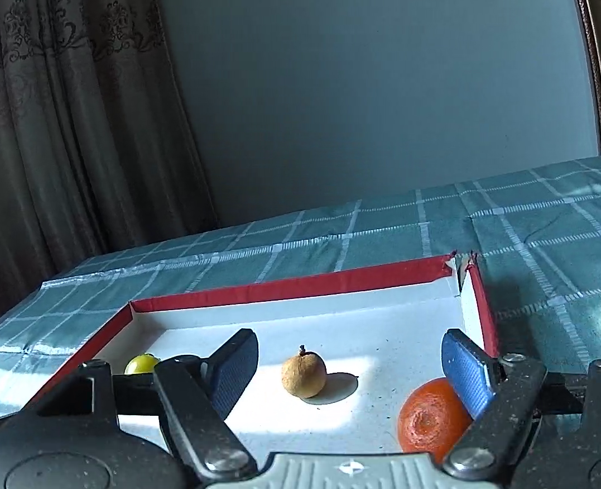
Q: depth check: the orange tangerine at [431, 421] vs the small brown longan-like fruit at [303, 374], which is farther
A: I think the small brown longan-like fruit.
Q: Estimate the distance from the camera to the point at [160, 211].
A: Roughly 50.5 in from the viewpoint.
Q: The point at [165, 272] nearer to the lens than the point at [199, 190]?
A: yes
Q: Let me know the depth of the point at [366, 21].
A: Estimated at 38.8 in.
